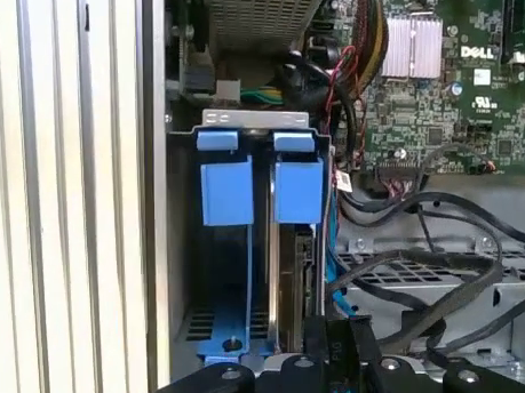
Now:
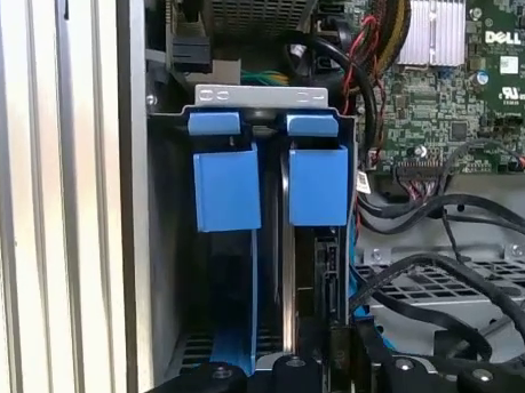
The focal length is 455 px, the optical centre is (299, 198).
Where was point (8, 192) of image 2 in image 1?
[35, 184]
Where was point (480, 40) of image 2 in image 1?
[456, 54]
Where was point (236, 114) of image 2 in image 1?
[234, 133]
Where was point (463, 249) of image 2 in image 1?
[438, 240]
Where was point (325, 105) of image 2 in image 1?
[306, 126]
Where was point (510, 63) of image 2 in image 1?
[483, 75]
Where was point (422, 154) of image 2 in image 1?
[402, 156]
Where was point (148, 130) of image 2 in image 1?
[166, 146]
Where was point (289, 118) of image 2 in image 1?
[276, 137]
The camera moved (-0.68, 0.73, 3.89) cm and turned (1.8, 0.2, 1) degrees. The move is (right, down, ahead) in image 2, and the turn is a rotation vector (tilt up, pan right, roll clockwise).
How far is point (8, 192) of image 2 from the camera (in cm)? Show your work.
Same point in image 1: (35, 184)
Lens distortion: small
Corrected for the turn = (35, 184) rotated by (-1.8, -0.2, -1) degrees = (33, 203)
Shift in x = 33 - 8 = 25 px
Pixels from centre = 33 - 299 = -266 px
Depth = (focal length * move right - pixels from centre * move ahead) / shift = (455 * (-0.68) - (-266) * 3.89) / 25 = (-309.4 - (-1034.74)) / 25 = 725.34 / 25 = 29.0 cm
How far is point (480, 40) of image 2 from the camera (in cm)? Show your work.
Same point in image 1: (456, 54)
Lens distortion: small
Corrected for the turn = (456, 54) rotated by (-1.8, -0.2, -1) degrees = (450, 67)
Shift in x = 450 - 480 = -30 px
Pixels from centre = 450 - 299 = 151 px
Depth = (focal length * move right - pixels from centre * move ahead) / shift = (455 * (-0.68) - 151 * 3.89) / (-30) = (-309.4 - 587.39) / (-30) = -896.79 / (-30) = 29.9 cm
